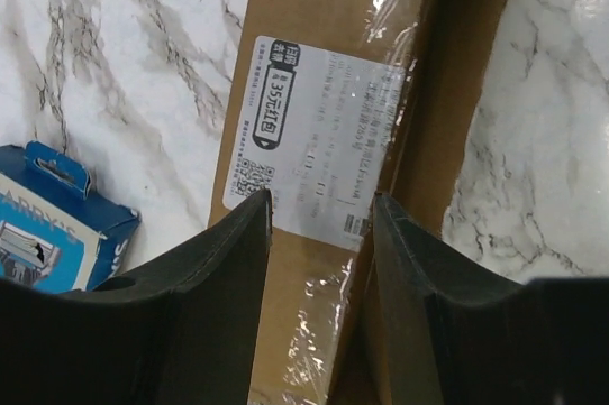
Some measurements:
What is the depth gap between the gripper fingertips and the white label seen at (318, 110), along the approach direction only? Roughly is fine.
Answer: Approximately 0.04 m.
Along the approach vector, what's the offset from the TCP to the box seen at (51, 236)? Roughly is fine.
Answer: Approximately 0.05 m.
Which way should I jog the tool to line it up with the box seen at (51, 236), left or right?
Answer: Left.
